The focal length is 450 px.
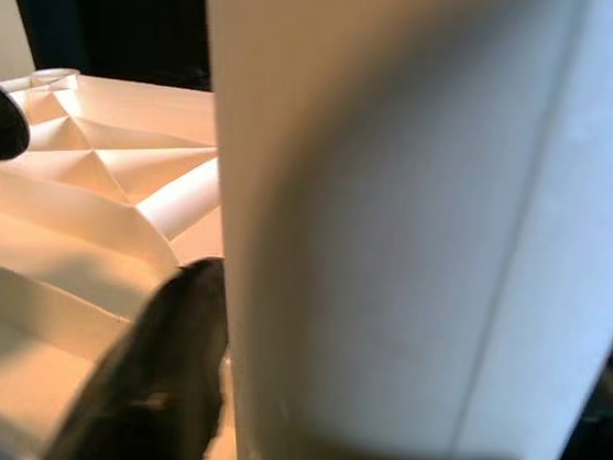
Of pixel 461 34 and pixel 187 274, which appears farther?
pixel 187 274

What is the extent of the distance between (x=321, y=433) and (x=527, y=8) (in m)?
0.05

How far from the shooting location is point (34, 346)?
17.0cm

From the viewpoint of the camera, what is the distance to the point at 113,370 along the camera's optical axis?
0.208 ft

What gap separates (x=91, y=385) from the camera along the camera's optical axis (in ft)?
0.21

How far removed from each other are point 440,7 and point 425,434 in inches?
1.88

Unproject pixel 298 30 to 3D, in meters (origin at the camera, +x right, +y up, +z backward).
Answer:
(-0.001, 0.019, -0.041)

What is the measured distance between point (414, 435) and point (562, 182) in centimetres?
3.4

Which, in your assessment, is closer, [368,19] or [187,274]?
[368,19]

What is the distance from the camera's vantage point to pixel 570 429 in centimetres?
5.9

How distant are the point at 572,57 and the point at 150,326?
0.07 meters

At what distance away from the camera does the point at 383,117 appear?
4.2cm

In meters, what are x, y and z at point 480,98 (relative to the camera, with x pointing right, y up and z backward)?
(0.016, 0.012, -0.041)

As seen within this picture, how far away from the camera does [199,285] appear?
0.08m

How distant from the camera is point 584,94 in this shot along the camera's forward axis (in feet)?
0.13

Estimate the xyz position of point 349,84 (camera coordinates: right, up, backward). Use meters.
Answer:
(0.004, 0.014, -0.041)

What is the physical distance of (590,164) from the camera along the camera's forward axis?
4.4 cm

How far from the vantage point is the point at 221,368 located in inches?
2.85

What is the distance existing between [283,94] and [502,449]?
0.05m
